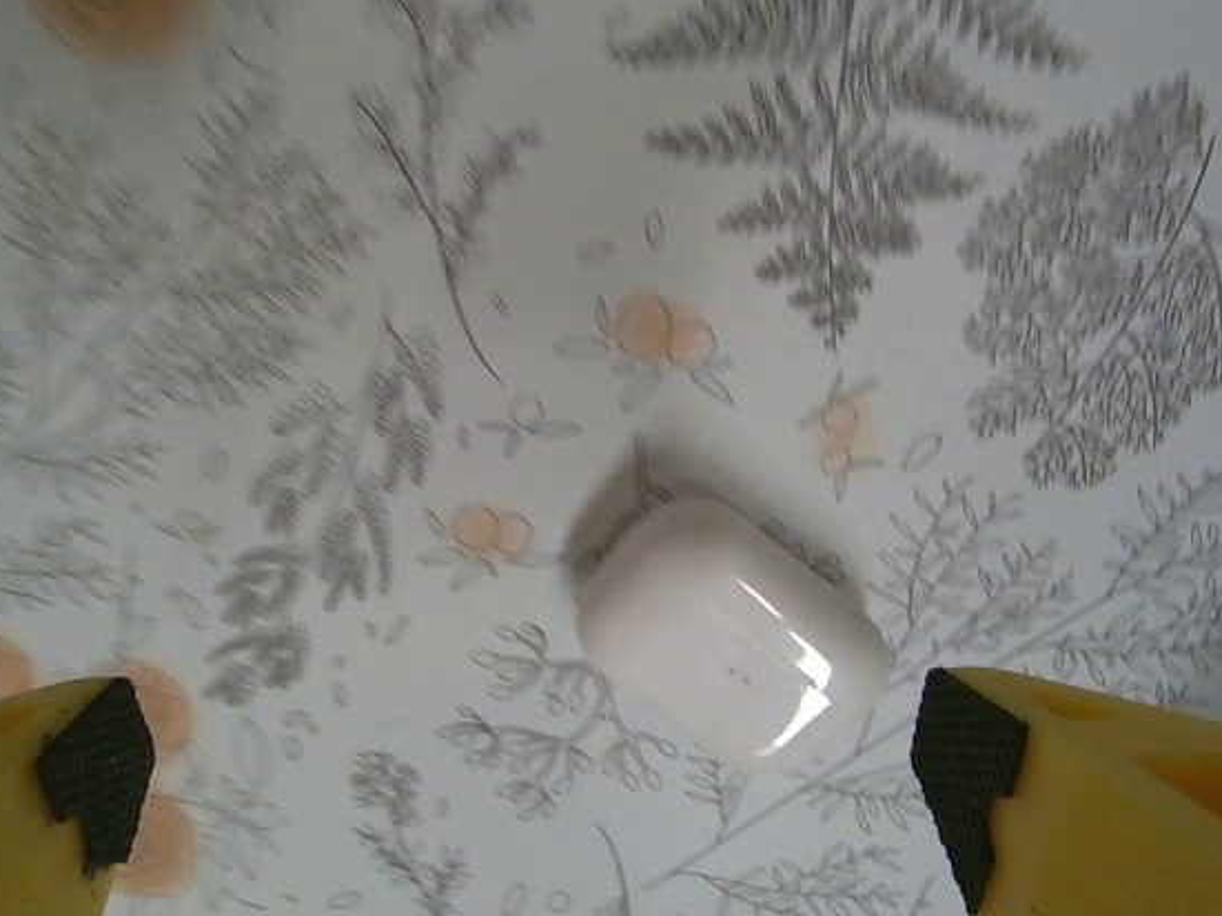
the glossy white charging case camera range: 166mm.
estimated width of the glossy white charging case: 41mm.
est. length of the glossy white charging case: 59mm.
